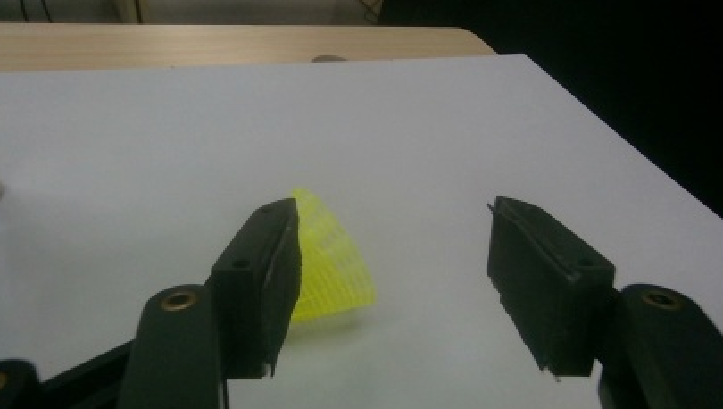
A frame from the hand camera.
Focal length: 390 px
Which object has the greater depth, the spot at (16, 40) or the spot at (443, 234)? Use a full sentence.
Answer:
Ranking the spot at (16, 40) and the spot at (443, 234) by depth, the farther comes out as the spot at (16, 40).
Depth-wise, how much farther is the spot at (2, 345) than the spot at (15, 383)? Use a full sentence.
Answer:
The depth of the spot at (2, 345) exceeds that of the spot at (15, 383) by 10.0 centimeters.
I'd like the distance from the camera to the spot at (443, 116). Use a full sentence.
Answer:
The range from the camera to the spot at (443, 116) is 34.2 centimeters.
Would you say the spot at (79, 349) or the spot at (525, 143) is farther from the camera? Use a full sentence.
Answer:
In terms of distance to the camera, between the spot at (79, 349) and the spot at (525, 143) the larger belongs to the spot at (525, 143).
